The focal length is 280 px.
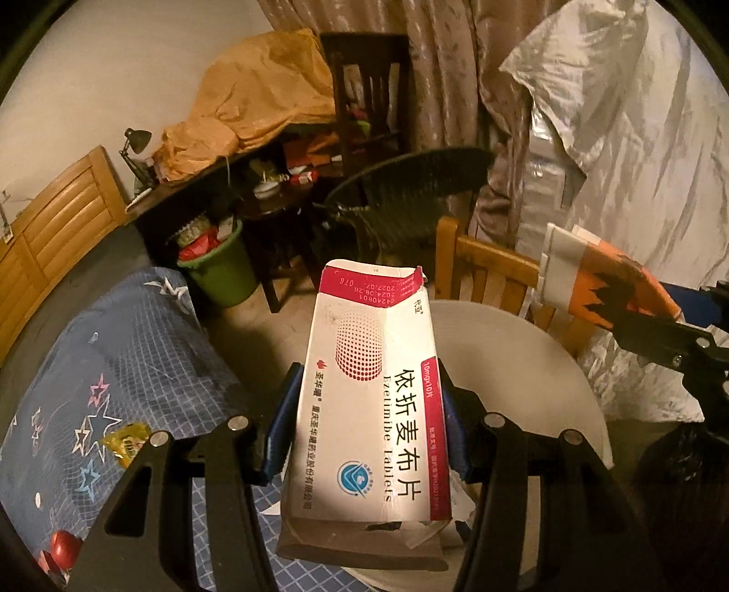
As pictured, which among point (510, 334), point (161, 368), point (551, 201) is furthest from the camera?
point (551, 201)

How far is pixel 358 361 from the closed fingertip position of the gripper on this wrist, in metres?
0.021

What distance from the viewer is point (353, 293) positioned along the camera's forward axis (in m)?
0.137

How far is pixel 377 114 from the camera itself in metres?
0.900

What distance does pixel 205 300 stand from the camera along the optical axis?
115.5cm

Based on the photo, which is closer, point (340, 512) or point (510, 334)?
point (340, 512)

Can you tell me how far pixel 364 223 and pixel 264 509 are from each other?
0.873m

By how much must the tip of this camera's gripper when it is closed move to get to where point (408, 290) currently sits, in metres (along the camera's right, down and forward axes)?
(0.020, -0.040, 0.005)

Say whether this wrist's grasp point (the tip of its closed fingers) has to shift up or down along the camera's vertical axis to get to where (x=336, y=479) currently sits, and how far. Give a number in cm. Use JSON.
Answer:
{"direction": "down", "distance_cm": 2.5}

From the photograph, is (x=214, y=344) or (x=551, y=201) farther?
(x=214, y=344)

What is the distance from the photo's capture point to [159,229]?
90.6cm

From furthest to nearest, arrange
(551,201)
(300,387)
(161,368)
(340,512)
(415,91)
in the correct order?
(415,91)
(551,201)
(161,368)
(300,387)
(340,512)

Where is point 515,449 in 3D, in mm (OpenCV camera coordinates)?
(41, 41, 61)

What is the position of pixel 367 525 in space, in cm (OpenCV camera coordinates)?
(0.0, 7.3, 6.9)

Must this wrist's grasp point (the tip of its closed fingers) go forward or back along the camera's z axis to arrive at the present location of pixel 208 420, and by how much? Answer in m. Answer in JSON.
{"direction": "forward", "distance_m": 0.109}

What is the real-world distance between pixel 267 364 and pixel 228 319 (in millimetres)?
356

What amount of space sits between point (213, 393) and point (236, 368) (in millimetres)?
741

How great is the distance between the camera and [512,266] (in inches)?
12.92

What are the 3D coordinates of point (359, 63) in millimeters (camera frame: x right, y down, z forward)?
(-26, -797, 684)

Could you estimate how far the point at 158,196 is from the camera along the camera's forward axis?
0.903 meters

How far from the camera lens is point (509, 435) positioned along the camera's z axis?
0.067 m

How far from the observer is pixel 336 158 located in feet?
3.653

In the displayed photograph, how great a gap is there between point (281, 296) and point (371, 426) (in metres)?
1.159

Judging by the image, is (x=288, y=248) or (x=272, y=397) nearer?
(x=272, y=397)

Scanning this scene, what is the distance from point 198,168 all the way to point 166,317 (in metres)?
0.870

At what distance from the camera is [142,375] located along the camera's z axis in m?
0.284
